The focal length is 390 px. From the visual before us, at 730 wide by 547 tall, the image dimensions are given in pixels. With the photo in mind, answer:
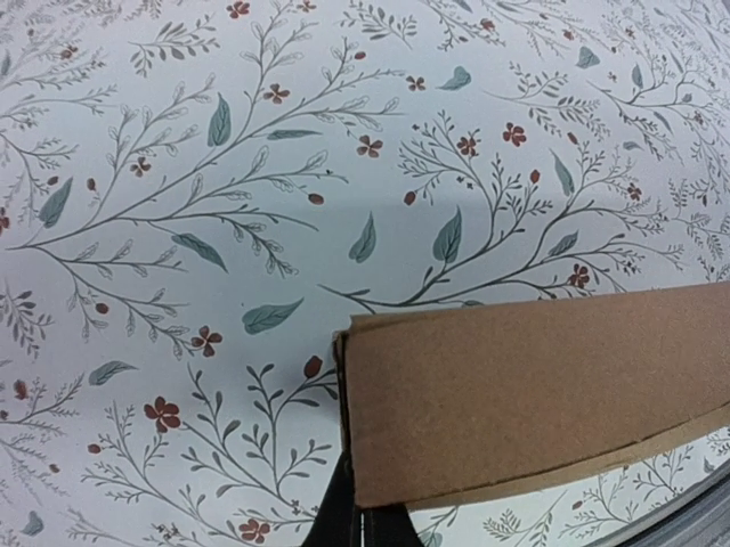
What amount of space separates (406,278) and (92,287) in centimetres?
16.9

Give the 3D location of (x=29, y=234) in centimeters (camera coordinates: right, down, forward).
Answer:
(-19.8, -2.0, 17.3)

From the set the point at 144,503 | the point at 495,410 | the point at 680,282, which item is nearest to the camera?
the point at 495,410

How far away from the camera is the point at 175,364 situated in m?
0.176

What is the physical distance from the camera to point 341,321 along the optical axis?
190mm

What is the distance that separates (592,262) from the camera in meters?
0.214

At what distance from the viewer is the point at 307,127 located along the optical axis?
0.666ft

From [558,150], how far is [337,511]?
240 millimetres

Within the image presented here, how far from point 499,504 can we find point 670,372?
0.467 ft

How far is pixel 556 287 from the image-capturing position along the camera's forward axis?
0.683 ft

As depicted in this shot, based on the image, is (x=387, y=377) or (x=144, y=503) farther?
(x=144, y=503)

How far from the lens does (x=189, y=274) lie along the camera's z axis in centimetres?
18.4

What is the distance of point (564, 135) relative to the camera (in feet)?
0.742

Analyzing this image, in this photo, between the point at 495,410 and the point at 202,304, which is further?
the point at 202,304

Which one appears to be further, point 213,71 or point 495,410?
point 213,71

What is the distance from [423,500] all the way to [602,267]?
0.210m

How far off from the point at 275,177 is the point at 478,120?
12.5 cm

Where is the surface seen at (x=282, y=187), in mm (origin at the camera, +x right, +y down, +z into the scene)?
(-41, -42, 196)

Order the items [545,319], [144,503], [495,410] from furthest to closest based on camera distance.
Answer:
[144,503] > [545,319] > [495,410]

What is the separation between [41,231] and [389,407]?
0.723 feet

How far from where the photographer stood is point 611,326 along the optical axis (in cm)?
10.1

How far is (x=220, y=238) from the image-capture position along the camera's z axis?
0.617 feet

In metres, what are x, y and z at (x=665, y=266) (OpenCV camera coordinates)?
(0.221, -0.001, 0.224)
